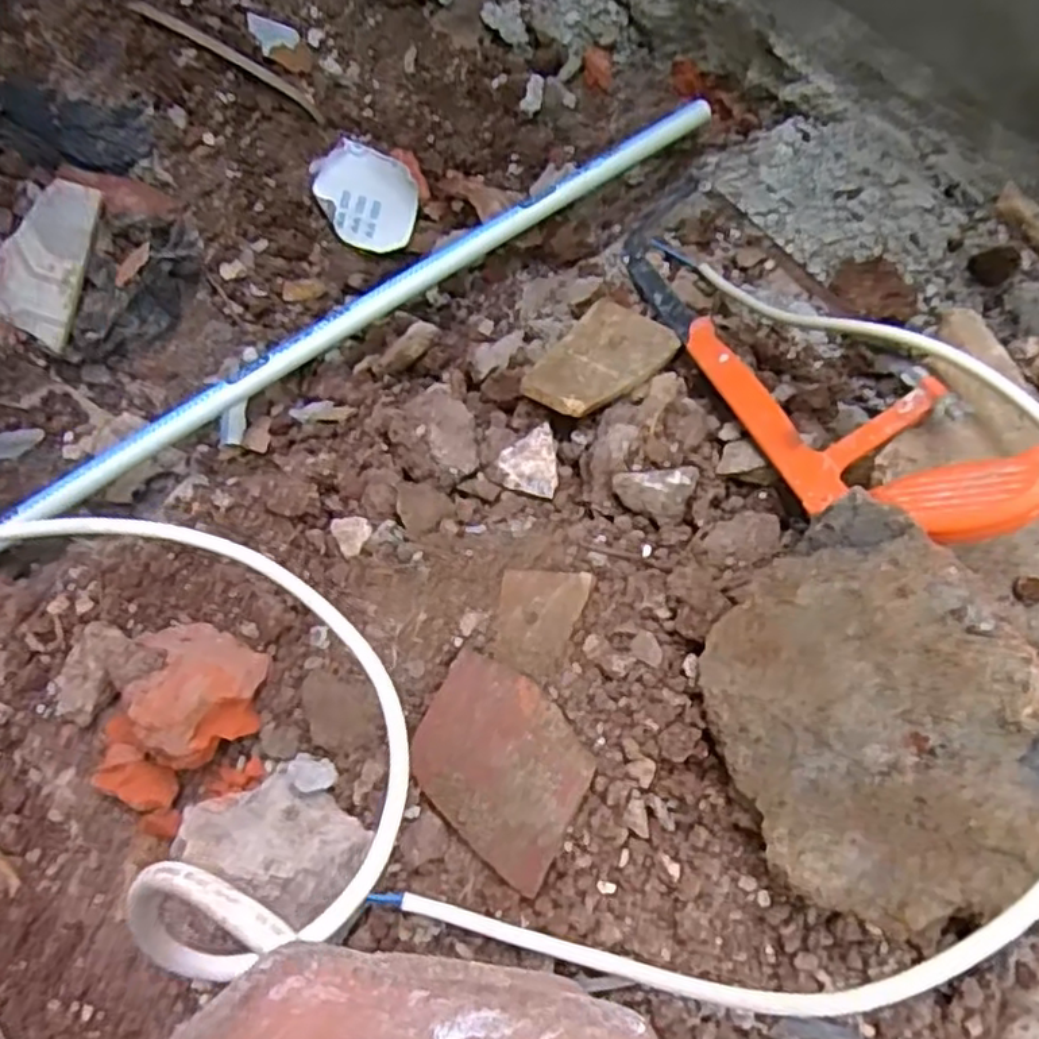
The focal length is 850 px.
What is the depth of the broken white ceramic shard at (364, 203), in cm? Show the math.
Edge pixels: (362, 144), (363, 251)
Real size ≈ 10.2 cm
Size in the image = √((363 - 362)² + (251 - 144)²) = 107 px
Depth = focal length · real size / size in the image = 850 · 10.2 / 107 = 81.0 cm
